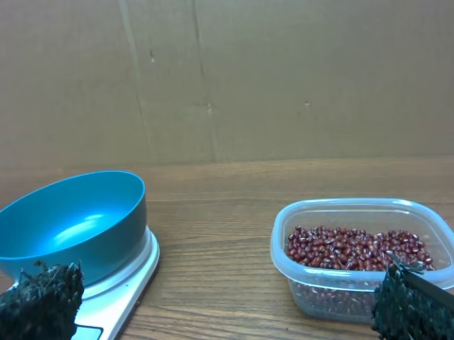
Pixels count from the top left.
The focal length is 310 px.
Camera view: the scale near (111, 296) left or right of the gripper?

Left.

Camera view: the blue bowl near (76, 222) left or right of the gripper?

Left.

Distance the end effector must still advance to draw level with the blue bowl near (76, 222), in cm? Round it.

26 centimetres.

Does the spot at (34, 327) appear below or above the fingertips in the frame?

Below.

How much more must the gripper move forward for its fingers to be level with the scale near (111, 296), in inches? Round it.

6 inches.

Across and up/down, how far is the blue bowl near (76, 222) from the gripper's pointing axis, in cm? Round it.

Left: 21 centimetres, then down: 16 centimetres.

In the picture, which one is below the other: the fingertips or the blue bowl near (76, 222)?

The fingertips.

